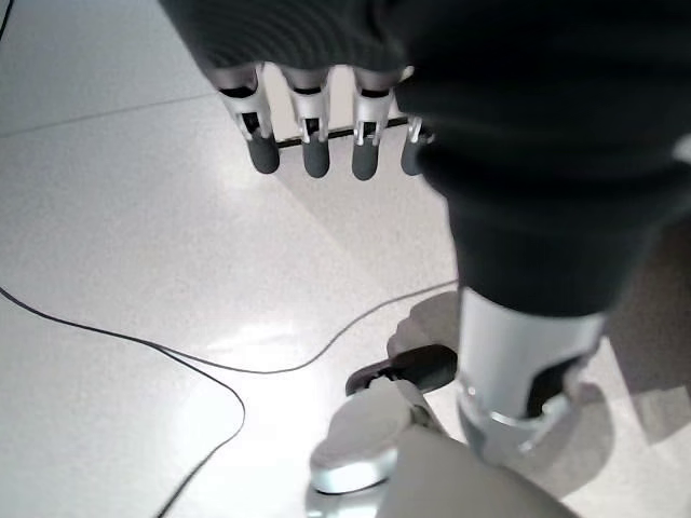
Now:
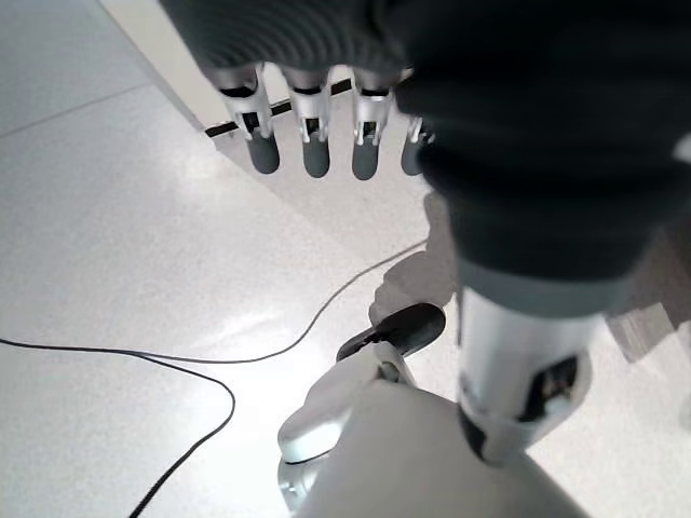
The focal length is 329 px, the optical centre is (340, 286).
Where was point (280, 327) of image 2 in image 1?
[295, 343]
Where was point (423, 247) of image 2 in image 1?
[449, 288]
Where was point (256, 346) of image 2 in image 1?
[269, 358]
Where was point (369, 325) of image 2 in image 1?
[384, 357]
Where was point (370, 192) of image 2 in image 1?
[404, 226]
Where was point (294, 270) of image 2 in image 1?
[318, 290]
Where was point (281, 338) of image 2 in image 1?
[295, 355]
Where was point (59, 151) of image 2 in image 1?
[120, 143]
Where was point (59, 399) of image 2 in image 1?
[76, 376]
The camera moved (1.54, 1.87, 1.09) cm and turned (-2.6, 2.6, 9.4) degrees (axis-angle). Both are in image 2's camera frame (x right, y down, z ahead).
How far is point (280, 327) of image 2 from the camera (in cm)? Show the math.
In image 1: (295, 343)
Lens distortion: small
With the camera's turn undone = (295, 343) rotated by (2.6, -2.6, -9.4) degrees = (289, 336)
Parallax in x = 289 - 280 = 9 px, too small to triangulate
Depth ~ 59.1 cm
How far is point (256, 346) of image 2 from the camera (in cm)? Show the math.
In image 1: (269, 358)
Lens distortion: small
With the camera's turn undone = (269, 358) rotated by (2.6, -2.6, -9.4) degrees = (266, 355)
Parallax in x = 266 - 256 = 10 px
Pixels from centre = 266 - 340 = -74 px
Depth = (focal length * move right - pixels from centre * move ahead) / parallax = (329 * 1.54 - (-74) * 1.09) / 10 = (506.66 - (-80.66)) / 10 = 587.32 / 10 = 58.7 cm
